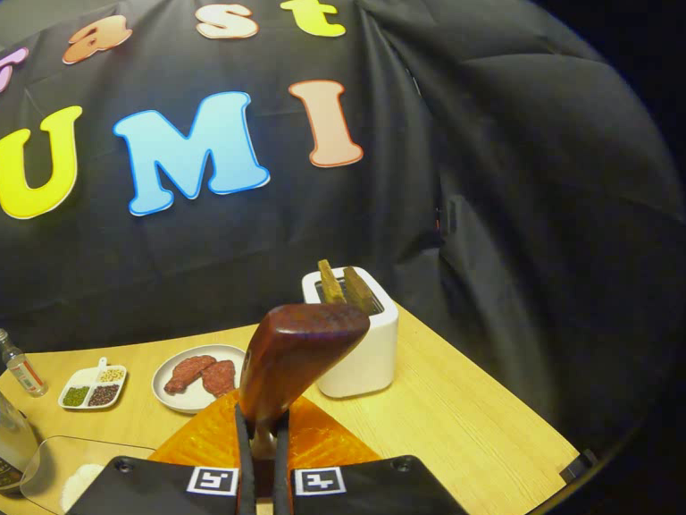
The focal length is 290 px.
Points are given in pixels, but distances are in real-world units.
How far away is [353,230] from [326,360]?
0.81 metres

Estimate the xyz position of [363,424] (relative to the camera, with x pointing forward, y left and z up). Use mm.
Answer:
(352, -46, -267)

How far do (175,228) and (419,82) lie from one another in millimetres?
931

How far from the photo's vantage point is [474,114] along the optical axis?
0.68 meters

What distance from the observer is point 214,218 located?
0.67 m

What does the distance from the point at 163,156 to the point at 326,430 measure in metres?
0.75

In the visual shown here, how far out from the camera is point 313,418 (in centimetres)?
10.3

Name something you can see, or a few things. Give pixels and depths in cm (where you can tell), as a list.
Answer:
- wooden table (458, 415): 34.4 cm
- wooden spoon (290, 357): 7.3 cm
- clear bowl (70, 480)

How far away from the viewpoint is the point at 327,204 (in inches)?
31.88

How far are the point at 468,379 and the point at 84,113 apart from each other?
112.4 centimetres

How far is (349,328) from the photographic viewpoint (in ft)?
0.25

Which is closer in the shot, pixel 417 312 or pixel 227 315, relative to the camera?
pixel 227 315

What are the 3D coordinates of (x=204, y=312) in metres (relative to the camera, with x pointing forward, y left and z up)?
(0.698, 0.369, -0.170)

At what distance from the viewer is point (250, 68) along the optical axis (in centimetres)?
64.0

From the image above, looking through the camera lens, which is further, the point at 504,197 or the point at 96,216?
the point at 504,197

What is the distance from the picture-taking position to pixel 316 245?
0.82 m

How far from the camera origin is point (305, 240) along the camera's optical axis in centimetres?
79.8

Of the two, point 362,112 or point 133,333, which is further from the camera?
point 362,112
